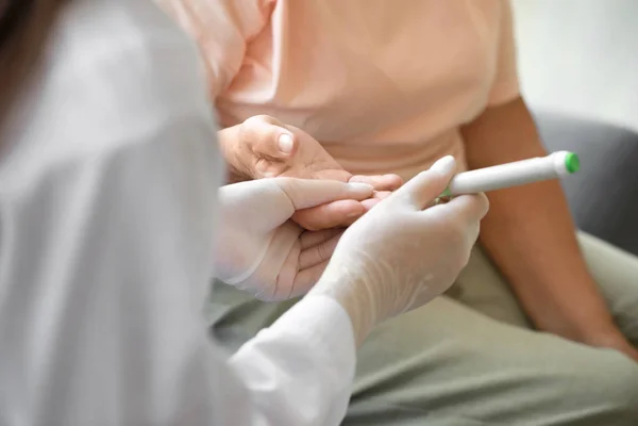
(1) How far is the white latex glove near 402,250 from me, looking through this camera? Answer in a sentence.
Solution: I'd estimate 73.1 centimeters.
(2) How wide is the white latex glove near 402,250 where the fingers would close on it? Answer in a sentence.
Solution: I'd estimate 7.7 centimeters.
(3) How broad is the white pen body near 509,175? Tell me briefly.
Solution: Something like 1.6 centimeters.
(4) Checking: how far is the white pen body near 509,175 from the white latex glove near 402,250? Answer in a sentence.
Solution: That's roughly 9.2 centimeters.
